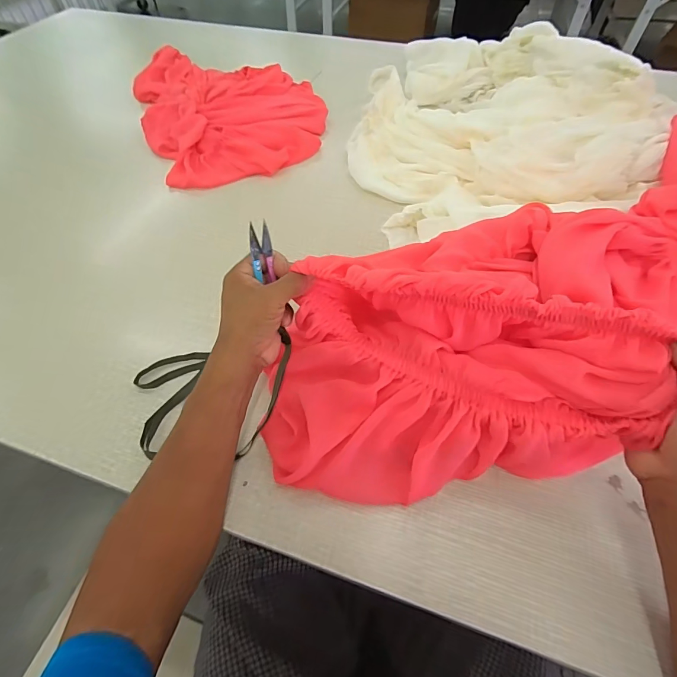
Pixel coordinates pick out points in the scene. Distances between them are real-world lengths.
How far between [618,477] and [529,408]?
0.479ft

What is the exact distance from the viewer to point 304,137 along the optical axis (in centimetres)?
66.1

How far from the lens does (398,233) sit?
550mm

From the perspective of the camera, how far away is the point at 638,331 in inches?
11.33

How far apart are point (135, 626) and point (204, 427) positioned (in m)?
0.142

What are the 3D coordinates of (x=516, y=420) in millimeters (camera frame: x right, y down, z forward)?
(151, 68, 324)

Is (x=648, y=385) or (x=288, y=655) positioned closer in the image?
(x=648, y=385)

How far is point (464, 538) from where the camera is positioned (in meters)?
0.353

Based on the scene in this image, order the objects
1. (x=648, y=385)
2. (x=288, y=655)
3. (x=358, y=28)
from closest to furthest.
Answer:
(x=648, y=385) → (x=288, y=655) → (x=358, y=28)

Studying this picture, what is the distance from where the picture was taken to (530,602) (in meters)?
0.332

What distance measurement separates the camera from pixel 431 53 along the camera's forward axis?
78.1cm

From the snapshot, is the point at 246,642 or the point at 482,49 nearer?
the point at 246,642

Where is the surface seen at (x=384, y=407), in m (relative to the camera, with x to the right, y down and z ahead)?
(0.043, 0.062, 0.356)

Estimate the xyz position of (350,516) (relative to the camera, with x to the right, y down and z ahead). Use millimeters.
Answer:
(11, 164, 366)

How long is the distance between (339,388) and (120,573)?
218 mm

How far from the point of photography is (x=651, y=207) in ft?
1.500

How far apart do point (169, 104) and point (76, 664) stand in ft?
2.592

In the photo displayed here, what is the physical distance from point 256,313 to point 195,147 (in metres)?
0.490

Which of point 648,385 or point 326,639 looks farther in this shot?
point 326,639

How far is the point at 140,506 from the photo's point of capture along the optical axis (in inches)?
12.10

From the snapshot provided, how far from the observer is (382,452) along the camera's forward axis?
355 millimetres

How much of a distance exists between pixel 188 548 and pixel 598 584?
1.125 ft

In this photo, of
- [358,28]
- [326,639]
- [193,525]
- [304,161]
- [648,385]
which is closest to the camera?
[648,385]
